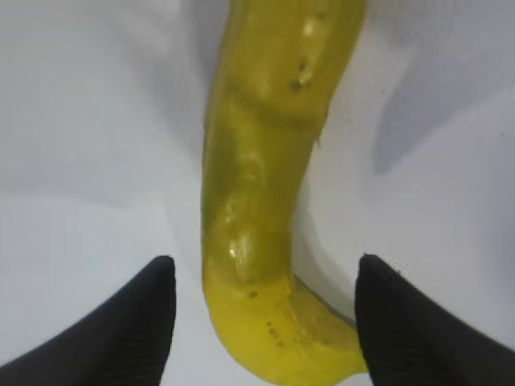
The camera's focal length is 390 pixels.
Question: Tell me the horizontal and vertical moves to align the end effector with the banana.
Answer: I'd say 0.4cm right and 6.8cm up.

